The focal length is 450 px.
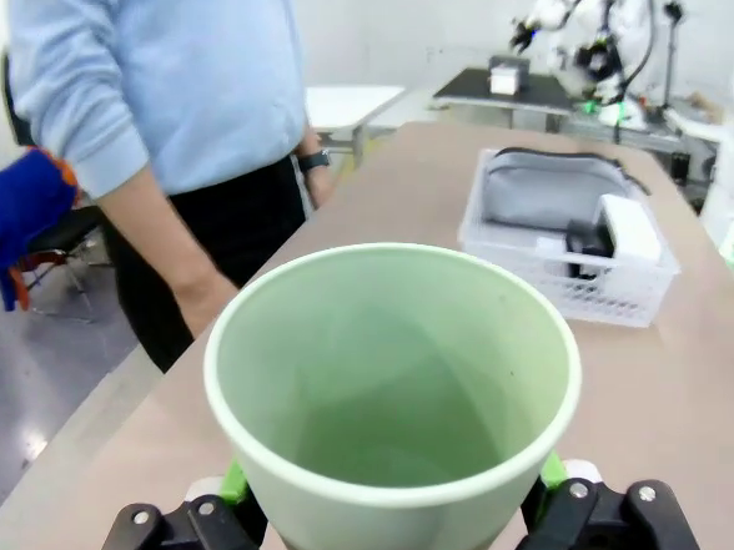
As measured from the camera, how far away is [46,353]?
5.202ft

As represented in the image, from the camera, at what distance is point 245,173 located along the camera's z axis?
0.58 m

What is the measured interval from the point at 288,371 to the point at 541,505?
0.08 m

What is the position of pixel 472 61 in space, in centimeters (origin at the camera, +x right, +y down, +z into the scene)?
(79.0, -159.8, 306.9)

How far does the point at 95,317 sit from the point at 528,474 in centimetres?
212.7

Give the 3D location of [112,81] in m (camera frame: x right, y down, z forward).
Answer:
(-0.259, -0.202, 0.385)

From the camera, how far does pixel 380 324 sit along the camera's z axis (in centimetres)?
14.3

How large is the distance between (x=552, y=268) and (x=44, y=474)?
5.099 feet

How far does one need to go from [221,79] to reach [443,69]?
3.08m

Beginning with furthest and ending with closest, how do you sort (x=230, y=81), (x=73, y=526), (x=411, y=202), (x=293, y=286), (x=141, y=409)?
(x=411, y=202) > (x=230, y=81) > (x=141, y=409) > (x=73, y=526) > (x=293, y=286)

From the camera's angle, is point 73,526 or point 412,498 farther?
point 73,526

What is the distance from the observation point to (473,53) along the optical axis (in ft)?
9.93

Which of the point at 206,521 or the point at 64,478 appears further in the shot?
the point at 64,478

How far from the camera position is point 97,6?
34.8 centimetres

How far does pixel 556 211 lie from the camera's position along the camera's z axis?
53.8 centimetres

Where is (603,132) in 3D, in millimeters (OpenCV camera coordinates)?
(974, -592, 1630)

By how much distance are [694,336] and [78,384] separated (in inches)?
72.31

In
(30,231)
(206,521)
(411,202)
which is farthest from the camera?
(30,231)

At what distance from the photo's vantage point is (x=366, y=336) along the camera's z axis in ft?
0.47

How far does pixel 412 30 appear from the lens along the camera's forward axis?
10.166 ft

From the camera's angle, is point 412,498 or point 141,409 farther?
point 141,409

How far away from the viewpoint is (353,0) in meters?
3.03

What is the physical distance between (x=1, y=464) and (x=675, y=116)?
3021 mm
